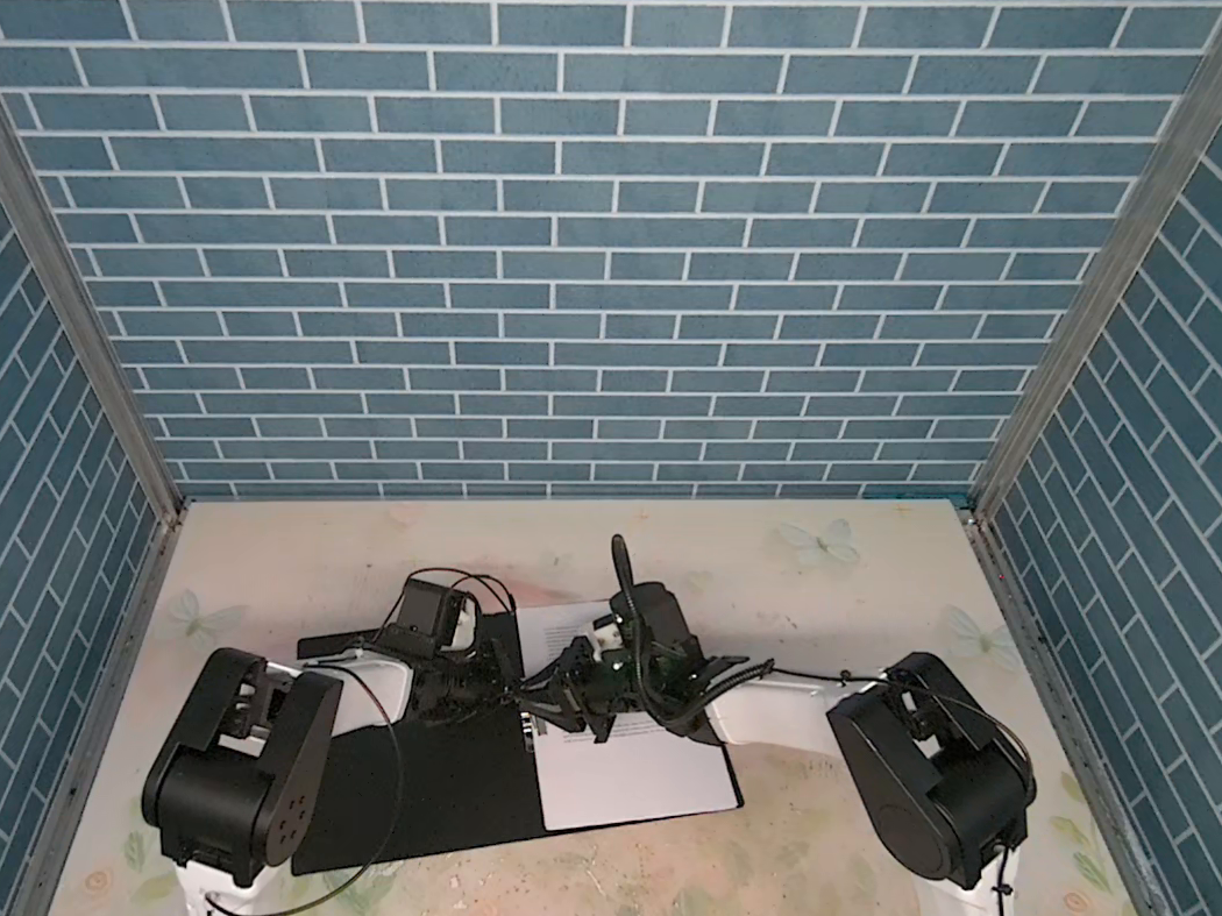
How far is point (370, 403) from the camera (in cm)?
115.3
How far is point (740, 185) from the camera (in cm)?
92.5
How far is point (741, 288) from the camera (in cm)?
101.8
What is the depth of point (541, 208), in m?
0.944
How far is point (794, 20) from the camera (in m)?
0.805
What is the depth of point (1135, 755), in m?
0.974
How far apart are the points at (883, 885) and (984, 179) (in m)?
0.759
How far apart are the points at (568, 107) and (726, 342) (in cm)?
34.6
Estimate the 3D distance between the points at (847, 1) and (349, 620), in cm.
85.1
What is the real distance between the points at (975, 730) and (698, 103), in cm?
65.6
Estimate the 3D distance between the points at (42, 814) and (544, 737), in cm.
57.7
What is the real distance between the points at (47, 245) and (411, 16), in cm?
47.7
